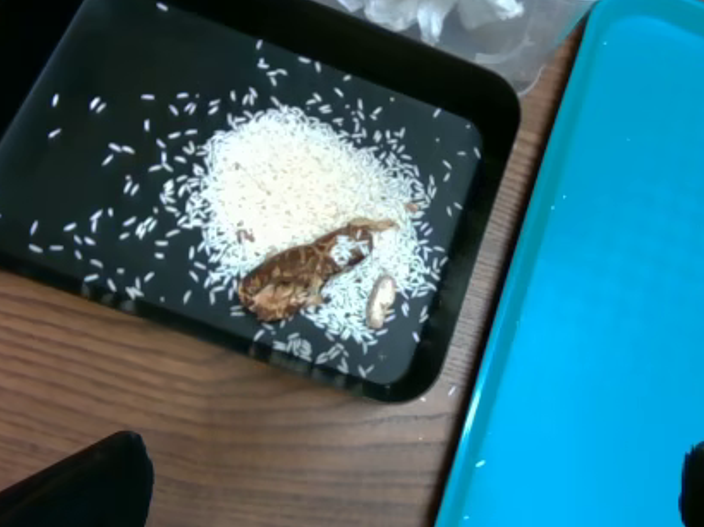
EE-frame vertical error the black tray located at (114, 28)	up 5.6 centimetres
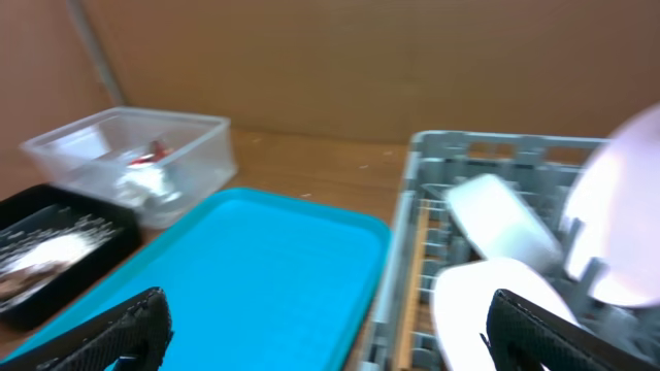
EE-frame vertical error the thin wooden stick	down 18.2 centimetres
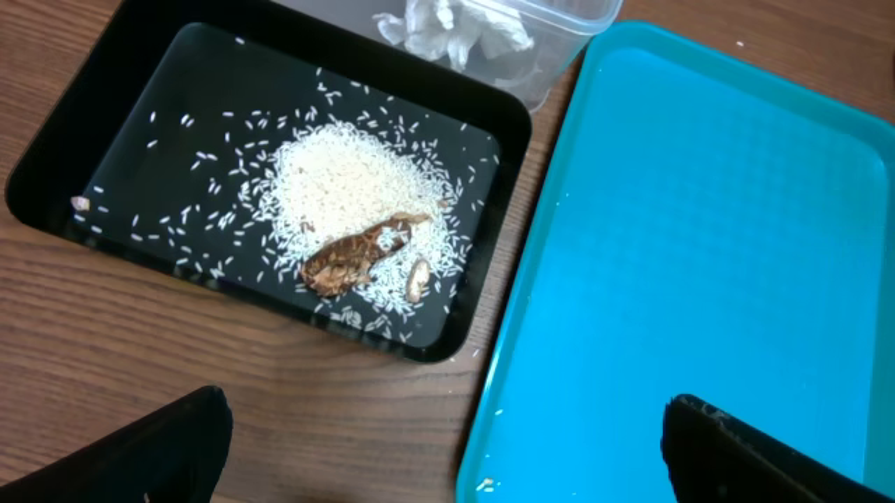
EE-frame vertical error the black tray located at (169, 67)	up 5.0 centimetres
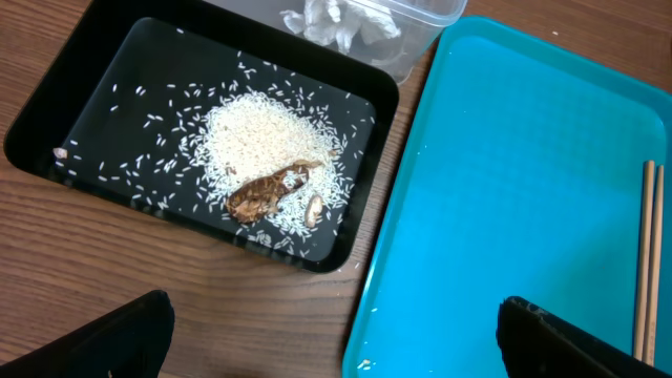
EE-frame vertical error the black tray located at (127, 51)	up 4.9 centimetres
